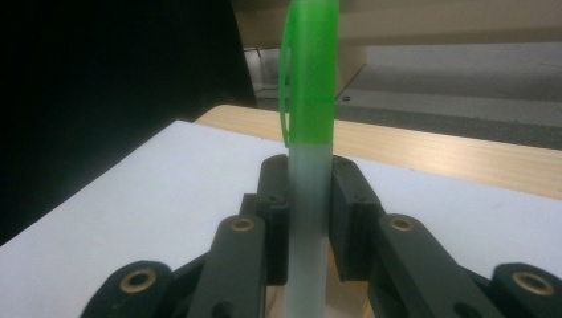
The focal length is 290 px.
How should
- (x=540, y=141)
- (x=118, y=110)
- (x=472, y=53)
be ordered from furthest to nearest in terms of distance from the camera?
(x=472, y=53) > (x=540, y=141) > (x=118, y=110)

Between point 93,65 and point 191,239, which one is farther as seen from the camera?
point 93,65

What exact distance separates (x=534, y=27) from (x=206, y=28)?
1359mm

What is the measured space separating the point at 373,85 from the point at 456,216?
1.776 metres

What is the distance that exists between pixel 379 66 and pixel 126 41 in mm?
1727

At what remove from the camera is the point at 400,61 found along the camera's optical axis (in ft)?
6.769

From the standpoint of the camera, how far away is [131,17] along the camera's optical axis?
2.726ft

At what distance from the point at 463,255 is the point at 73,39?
0.907 m

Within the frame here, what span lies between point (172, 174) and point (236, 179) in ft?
0.322

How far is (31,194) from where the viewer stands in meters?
0.700

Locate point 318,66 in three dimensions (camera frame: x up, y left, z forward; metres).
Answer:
(0.026, -0.011, 0.080)

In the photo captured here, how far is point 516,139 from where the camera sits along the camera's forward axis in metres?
1.254

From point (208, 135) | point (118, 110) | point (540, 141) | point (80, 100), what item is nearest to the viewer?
point (208, 135)

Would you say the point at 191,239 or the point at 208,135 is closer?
the point at 191,239

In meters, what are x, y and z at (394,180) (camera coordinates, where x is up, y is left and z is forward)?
(-0.023, -0.117, 0.297)

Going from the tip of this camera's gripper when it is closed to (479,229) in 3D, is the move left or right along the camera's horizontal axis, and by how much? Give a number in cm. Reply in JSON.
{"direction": "right", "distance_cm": 15.5}

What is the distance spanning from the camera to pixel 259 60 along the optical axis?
8.659 feet

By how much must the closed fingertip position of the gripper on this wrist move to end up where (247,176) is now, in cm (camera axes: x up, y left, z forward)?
(-1.5, 4.9, 23.9)

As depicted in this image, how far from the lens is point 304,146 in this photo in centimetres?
8.5

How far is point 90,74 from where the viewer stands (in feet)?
2.504

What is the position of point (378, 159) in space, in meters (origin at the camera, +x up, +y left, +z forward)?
(-0.001, -0.121, 0.356)

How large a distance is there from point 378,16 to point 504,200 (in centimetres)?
142.1

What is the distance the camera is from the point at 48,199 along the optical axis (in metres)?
0.732

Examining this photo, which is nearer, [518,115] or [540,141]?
[540,141]

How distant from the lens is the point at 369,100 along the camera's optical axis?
1748 millimetres

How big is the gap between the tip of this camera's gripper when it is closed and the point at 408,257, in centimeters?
6.0

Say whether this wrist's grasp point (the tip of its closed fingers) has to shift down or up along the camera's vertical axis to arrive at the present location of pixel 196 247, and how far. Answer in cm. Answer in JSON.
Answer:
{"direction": "down", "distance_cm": 8.1}
